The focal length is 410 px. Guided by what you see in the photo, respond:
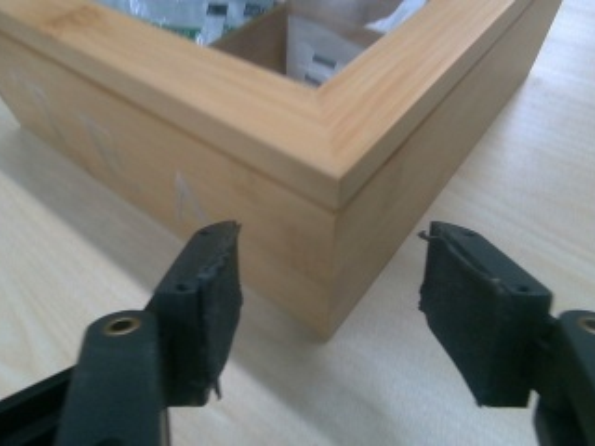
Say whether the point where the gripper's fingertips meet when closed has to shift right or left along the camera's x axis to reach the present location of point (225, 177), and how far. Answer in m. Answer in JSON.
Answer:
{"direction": "left", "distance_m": 0.029}

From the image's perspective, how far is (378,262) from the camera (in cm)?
15.9

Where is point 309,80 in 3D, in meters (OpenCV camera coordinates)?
(0.005, -0.061, 0.172)

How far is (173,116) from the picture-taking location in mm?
117

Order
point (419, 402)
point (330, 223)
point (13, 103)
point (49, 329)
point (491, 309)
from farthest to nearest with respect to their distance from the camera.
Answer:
point (13, 103), point (49, 329), point (419, 402), point (330, 223), point (491, 309)

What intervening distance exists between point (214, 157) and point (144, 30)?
0.054 m

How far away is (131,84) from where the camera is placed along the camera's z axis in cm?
12.1

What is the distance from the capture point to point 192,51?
123 millimetres

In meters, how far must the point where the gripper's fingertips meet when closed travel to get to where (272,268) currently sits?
0.035

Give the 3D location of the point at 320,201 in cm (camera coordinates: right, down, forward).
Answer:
(0.6, -0.5, 9.8)

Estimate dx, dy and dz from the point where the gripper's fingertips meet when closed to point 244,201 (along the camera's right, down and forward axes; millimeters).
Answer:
(-24, -13, 11)

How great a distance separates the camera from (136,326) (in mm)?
64

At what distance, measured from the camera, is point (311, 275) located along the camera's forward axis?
4.98 inches

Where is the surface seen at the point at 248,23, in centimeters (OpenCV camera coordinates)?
(-1.9, -7.8, 15.7)

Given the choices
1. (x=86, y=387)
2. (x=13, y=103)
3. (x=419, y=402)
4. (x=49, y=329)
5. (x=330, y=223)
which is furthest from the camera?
(x=13, y=103)

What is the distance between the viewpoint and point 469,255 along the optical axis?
82 mm

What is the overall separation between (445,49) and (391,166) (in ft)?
0.129

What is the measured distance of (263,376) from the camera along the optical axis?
0.148m

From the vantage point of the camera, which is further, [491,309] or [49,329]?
[49,329]

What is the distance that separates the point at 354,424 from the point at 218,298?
0.293ft

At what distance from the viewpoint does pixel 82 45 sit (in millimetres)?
129

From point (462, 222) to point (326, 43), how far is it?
0.100 metres

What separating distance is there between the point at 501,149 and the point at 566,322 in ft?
0.581

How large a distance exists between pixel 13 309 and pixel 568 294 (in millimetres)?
230

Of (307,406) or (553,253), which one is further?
(553,253)

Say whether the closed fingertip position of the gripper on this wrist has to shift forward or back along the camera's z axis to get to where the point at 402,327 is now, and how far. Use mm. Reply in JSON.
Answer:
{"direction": "forward", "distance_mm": 45}

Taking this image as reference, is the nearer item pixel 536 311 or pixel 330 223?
pixel 536 311
